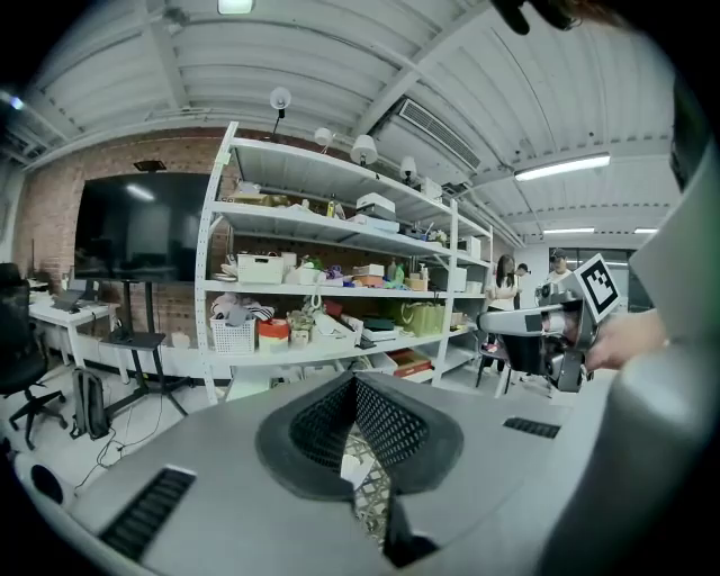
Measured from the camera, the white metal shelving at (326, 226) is 99 cm away.
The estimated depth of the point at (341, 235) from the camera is 135 cm.
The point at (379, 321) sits 133 cm from the camera.
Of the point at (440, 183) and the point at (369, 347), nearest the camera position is the point at (369, 347).
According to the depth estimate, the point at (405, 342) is 135 cm from the camera.
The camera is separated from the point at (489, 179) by 189 cm.
